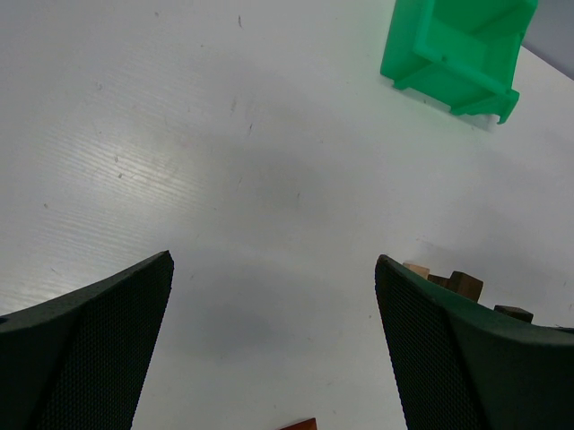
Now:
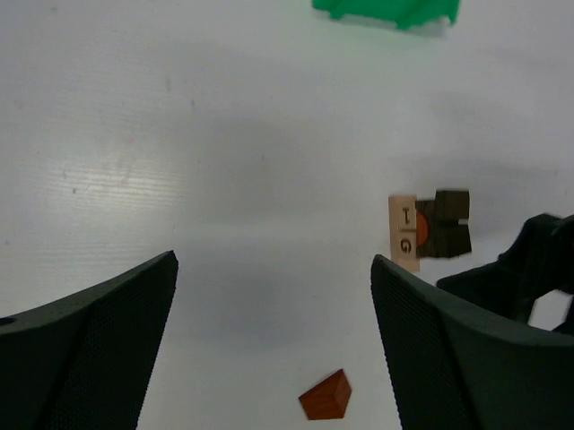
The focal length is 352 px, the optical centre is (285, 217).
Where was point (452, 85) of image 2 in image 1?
[488, 177]
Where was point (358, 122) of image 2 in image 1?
[393, 186]
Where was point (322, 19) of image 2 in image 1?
[385, 85]
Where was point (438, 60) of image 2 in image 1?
[480, 150]
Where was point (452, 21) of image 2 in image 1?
[502, 120]
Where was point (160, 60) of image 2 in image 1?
[233, 82]
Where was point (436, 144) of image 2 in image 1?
[459, 227]
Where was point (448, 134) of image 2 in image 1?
[473, 221]
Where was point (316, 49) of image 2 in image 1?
[373, 111]
